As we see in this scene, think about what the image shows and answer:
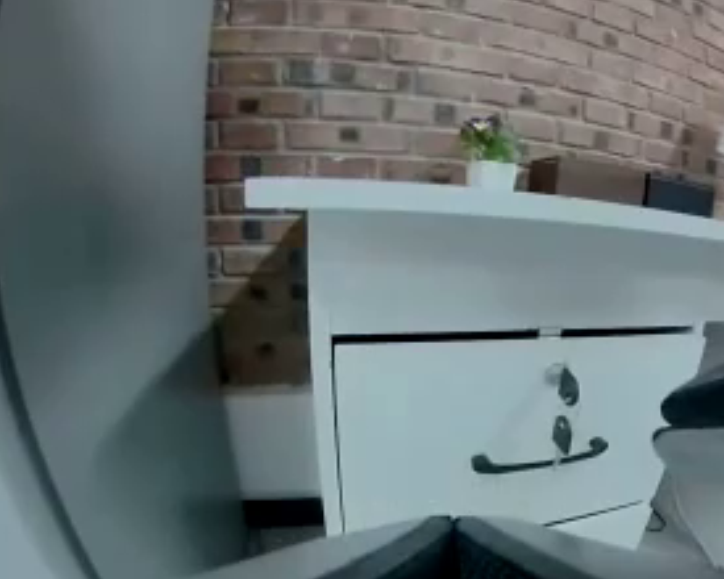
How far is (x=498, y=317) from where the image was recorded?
0.812 feet

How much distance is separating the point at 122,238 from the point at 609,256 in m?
0.453

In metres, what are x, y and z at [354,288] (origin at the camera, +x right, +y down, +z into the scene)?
(-0.005, -0.001, 0.241)

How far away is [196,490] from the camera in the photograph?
569 mm

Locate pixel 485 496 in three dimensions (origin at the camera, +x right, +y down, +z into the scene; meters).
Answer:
(0.093, 0.163, 0.276)

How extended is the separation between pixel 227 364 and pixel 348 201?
0.726 m

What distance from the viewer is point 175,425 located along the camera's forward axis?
526 millimetres

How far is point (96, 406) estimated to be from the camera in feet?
1.098

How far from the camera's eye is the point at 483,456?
0.262 m

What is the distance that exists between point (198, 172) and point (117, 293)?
1.087 ft

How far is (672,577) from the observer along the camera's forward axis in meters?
0.050

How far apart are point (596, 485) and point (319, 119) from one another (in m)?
0.724

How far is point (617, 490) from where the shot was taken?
29.2 cm

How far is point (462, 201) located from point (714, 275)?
252mm

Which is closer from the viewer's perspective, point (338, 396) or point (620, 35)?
point (338, 396)

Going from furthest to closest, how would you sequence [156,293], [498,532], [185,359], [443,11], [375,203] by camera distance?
[443,11] > [185,359] > [156,293] > [375,203] > [498,532]

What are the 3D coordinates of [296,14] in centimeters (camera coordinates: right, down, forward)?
(-13.9, -51.1, 68.8)

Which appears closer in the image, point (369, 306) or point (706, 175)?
point (369, 306)

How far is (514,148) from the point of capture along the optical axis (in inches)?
24.24

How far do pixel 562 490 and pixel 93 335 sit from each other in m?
0.438

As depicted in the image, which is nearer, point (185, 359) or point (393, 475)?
point (393, 475)

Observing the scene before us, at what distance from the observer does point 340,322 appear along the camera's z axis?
246 mm

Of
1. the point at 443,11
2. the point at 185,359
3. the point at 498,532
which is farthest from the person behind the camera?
the point at 443,11
